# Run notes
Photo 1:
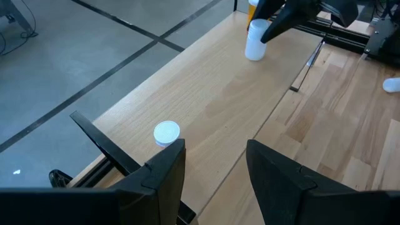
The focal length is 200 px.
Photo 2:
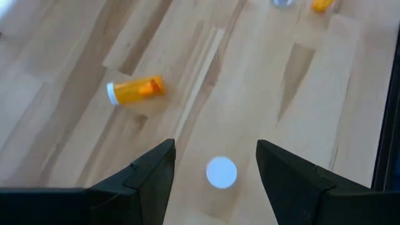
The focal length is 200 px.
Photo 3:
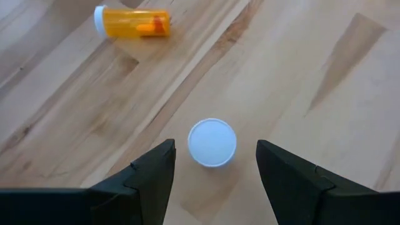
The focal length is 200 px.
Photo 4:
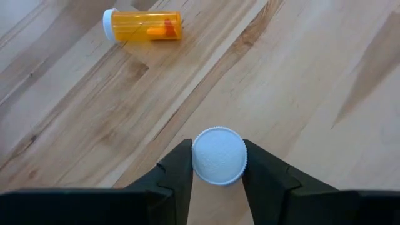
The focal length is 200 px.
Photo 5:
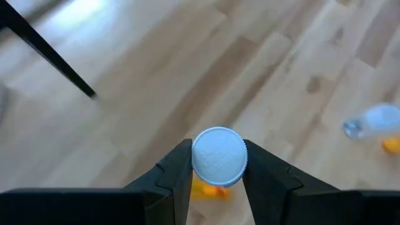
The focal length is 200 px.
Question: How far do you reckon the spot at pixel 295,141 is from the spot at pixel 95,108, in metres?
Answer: 0.304 metres

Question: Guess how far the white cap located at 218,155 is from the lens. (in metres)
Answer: 0.090 metres

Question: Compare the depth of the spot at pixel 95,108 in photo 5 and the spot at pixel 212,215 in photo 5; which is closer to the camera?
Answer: The spot at pixel 212,215 in photo 5

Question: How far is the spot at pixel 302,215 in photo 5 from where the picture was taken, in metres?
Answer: 0.054 metres

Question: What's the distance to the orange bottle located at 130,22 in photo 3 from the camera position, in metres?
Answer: 0.181 metres

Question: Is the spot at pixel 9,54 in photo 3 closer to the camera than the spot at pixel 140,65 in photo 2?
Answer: Yes

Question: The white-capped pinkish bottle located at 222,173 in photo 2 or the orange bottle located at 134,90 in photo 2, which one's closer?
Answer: The white-capped pinkish bottle

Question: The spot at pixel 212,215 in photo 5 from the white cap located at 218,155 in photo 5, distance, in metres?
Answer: 0.205 metres

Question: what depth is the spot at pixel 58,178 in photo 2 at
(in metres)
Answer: 0.231 metres

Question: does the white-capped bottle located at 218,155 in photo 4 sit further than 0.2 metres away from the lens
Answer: No

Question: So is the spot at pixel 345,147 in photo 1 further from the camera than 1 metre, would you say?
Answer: No

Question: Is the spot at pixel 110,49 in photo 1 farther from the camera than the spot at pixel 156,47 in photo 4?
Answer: Yes

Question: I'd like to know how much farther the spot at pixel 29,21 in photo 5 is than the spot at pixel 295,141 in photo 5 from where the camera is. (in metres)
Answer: 0.056 metres

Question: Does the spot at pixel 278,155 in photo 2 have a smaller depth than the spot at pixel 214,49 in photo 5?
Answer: Yes

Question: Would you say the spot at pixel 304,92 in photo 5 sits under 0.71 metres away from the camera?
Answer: Yes

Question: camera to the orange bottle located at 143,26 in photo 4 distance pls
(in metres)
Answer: 0.171 metres

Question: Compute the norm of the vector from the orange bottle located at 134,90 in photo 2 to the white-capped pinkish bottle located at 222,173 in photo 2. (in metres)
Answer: 0.141 metres

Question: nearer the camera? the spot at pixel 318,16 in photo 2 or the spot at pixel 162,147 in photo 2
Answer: The spot at pixel 162,147 in photo 2

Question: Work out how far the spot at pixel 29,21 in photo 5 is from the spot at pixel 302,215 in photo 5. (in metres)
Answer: 0.485 metres

